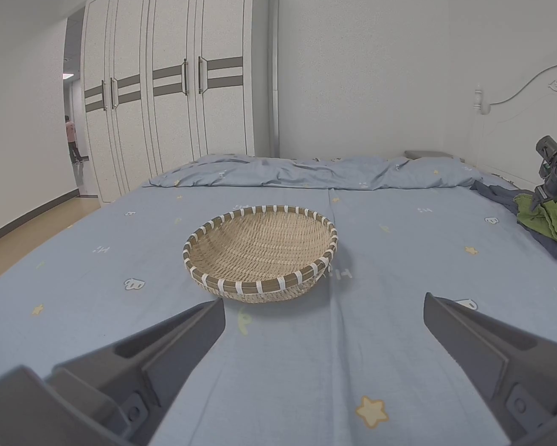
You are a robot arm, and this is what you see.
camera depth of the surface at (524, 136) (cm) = 62.8
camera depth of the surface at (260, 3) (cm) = 108.8
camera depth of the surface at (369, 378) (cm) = 22.5
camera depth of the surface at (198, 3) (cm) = 99.4
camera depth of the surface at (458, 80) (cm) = 114.9
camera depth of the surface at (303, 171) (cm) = 92.4
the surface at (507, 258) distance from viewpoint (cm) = 33.9
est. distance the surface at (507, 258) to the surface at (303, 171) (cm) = 78.3
